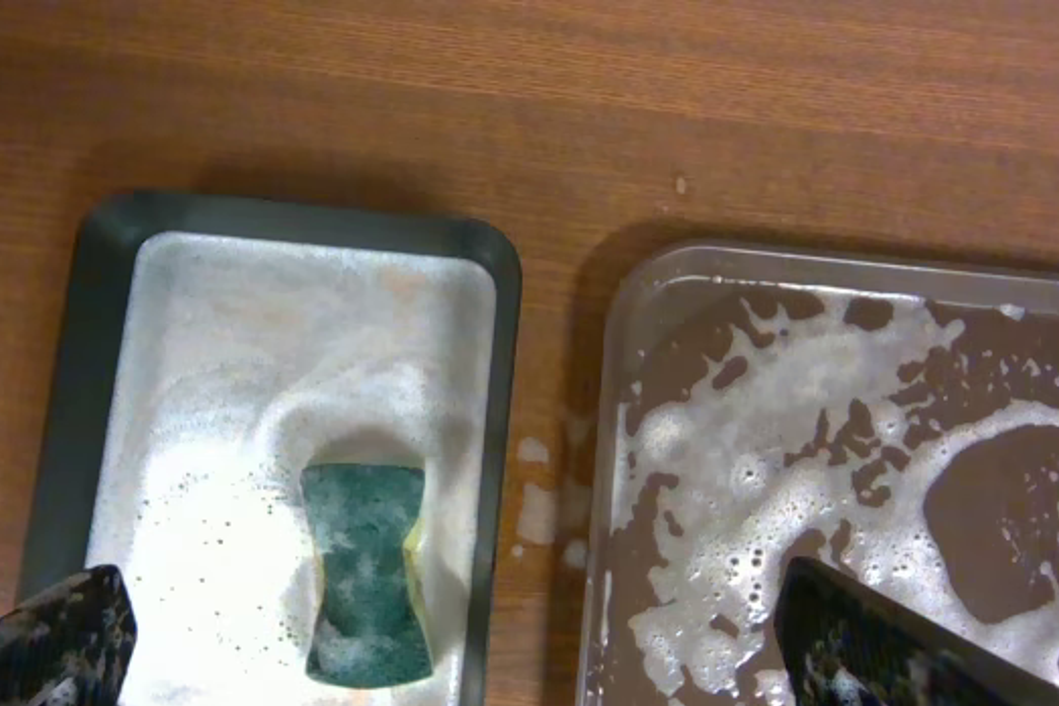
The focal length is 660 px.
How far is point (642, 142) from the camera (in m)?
0.325
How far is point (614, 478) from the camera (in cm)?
30.1
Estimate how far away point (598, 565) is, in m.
0.297
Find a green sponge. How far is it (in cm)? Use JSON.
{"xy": [369, 654], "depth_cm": 26.0}
